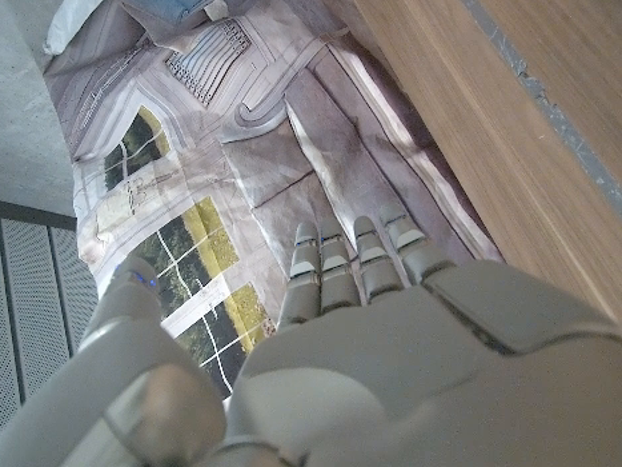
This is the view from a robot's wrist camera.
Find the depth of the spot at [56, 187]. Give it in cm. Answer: ~132.1 cm
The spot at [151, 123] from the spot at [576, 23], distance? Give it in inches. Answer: ~33.0 in
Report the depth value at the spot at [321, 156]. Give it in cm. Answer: ~62.2 cm
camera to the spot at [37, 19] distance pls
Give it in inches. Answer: ~33.1 in
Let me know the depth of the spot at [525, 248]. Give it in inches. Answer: ~16.2 in
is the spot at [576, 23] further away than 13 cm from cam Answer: Yes
